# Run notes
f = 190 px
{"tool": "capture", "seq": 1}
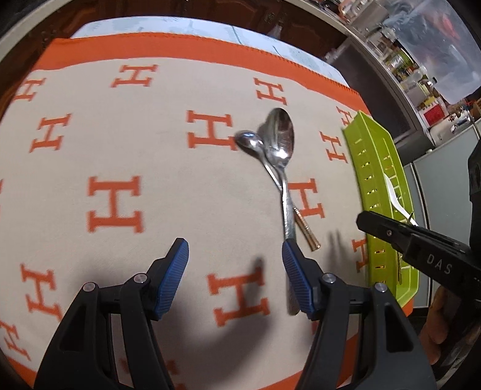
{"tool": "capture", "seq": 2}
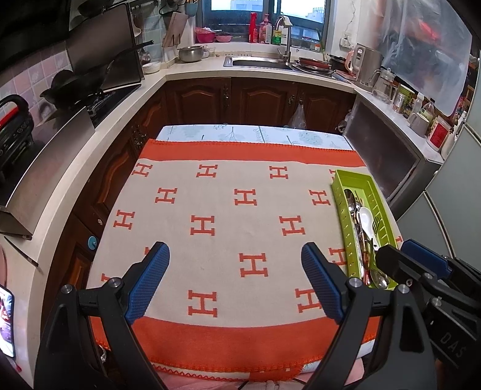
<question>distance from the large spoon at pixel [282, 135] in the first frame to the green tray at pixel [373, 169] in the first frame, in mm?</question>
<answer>Roughly 148 mm in a straight line.</answer>
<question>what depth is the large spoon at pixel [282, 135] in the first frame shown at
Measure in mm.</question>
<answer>The large spoon at pixel [282, 135] in the first frame shown sits about 176 mm away.</answer>
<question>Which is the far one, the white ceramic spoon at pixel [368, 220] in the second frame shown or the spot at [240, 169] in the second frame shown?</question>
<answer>The spot at [240, 169] in the second frame shown is further away.</answer>
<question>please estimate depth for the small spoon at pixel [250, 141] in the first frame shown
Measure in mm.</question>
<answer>About 175 mm from the camera.</answer>
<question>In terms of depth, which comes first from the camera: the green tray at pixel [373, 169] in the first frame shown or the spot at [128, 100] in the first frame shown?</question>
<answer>Going with the spot at [128, 100] in the first frame shown.</answer>
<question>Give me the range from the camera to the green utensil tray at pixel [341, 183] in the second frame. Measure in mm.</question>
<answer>Roughly 403 mm from the viewpoint.</answer>
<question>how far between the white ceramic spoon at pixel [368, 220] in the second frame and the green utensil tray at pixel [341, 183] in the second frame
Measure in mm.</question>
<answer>Close to 108 mm.</answer>
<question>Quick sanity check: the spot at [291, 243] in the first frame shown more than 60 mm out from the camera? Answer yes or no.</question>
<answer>yes</answer>
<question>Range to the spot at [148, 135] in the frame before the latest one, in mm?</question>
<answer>150 mm or so.</answer>
